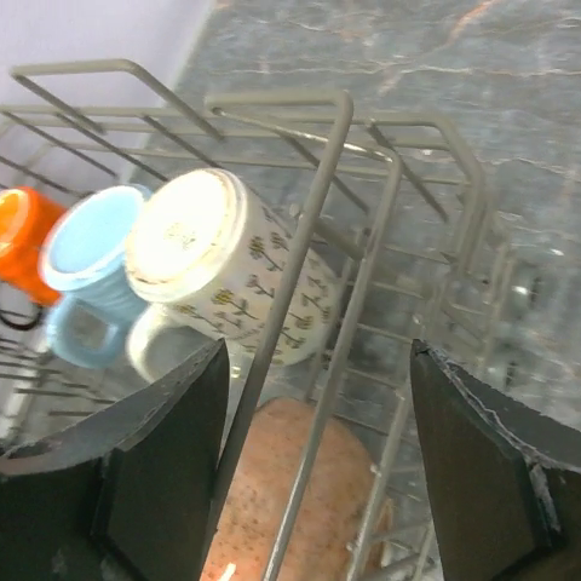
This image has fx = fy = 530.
How far would the fingers have to move in a straight line to touch the orange mug located at (19, 214)?
14.2 inches
lateral offset of the white flower-patterned mug located at (208, 241) from the gripper fingers?
2.3 inches to the left
Fingertips to the light-blue mug located at (84, 248): how far?
10.8 inches
If the hand keeps moving straight where it points, how far until the fingertips are level with the white flower-patterned mug located at (208, 241)?
4.2 inches
